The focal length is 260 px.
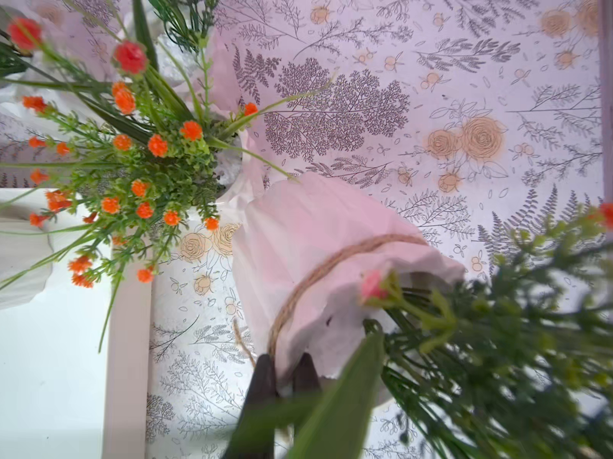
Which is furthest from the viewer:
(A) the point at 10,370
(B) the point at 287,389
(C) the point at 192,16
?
(A) the point at 10,370

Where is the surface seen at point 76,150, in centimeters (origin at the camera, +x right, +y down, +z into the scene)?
(-14.4, -4.6, 14.7)

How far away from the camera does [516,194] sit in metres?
0.286

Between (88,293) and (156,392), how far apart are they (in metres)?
0.121

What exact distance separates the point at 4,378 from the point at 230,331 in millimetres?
248

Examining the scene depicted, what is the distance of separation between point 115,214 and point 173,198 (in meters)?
0.031

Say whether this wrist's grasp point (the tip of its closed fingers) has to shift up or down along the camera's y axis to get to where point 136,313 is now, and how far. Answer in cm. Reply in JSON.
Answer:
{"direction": "down", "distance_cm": 2.3}

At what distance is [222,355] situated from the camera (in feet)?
0.859

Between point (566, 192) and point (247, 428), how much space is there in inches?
14.42

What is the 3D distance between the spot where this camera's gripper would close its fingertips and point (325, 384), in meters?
0.026

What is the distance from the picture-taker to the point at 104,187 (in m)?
0.145

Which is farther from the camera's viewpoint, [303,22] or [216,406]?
[303,22]

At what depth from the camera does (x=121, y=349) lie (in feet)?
0.669

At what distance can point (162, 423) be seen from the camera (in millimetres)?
256

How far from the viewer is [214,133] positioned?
0.150 m

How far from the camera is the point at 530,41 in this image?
0.971 feet

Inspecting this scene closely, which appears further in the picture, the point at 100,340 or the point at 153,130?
the point at 100,340

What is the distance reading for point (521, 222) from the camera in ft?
0.933

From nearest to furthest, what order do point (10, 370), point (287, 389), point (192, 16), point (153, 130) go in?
point (287, 389) < point (153, 130) < point (192, 16) < point (10, 370)

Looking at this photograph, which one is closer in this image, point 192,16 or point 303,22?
point 192,16

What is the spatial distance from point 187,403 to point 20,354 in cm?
18.9

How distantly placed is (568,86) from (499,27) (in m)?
0.092

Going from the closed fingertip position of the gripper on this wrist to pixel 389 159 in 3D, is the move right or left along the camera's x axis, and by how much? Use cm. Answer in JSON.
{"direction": "right", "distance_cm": 9.4}

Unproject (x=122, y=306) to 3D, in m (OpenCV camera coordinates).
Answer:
(-0.155, 0.060, 0.203)

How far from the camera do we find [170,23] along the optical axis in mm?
199

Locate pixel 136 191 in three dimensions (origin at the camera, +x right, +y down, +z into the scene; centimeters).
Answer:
(-9.1, -1.9, 12.9)

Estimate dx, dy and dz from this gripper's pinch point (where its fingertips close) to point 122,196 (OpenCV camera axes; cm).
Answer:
(-9.0, -6.5, 3.3)
